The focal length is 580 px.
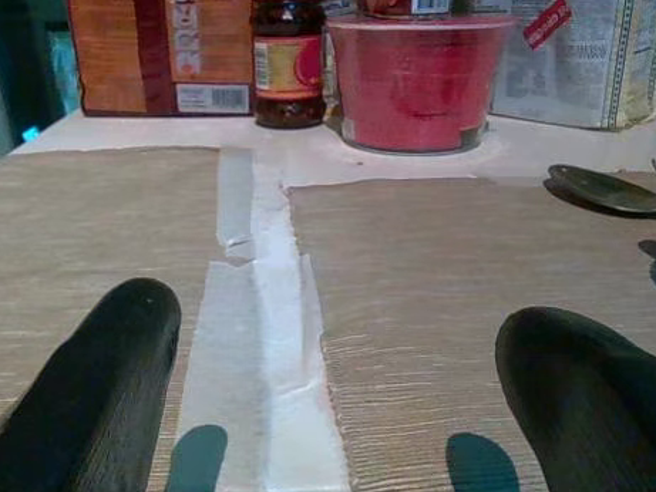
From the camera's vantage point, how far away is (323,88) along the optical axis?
476 millimetres

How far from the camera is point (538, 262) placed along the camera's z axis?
24.5cm

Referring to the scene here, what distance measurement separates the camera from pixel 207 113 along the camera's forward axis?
51.8 centimetres

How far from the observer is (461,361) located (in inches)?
7.14

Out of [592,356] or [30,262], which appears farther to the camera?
[30,262]

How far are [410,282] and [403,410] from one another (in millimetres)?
77

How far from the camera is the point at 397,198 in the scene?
31.7cm

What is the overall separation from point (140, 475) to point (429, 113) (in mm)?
343

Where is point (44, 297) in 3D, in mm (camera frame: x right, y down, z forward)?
(-107, 20, 214)

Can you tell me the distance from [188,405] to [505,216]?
0.635 feet

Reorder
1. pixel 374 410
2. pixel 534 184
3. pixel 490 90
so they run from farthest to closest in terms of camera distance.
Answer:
pixel 490 90
pixel 534 184
pixel 374 410

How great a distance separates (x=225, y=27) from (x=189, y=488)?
430 mm

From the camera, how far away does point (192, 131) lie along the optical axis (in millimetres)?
475

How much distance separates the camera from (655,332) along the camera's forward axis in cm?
19.8

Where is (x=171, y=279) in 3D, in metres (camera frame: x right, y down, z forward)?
(-0.063, 0.014, 0.231)

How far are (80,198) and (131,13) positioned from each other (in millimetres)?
234

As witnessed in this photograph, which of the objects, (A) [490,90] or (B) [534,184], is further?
(A) [490,90]

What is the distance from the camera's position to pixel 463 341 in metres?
0.19

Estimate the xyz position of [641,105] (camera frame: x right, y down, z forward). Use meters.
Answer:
(0.245, -0.109, 0.470)

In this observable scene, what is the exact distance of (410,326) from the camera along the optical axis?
0.20 metres

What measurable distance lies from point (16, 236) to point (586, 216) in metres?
0.28

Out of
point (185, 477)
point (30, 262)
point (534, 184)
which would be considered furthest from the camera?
point (534, 184)

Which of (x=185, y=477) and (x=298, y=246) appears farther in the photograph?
(x=298, y=246)
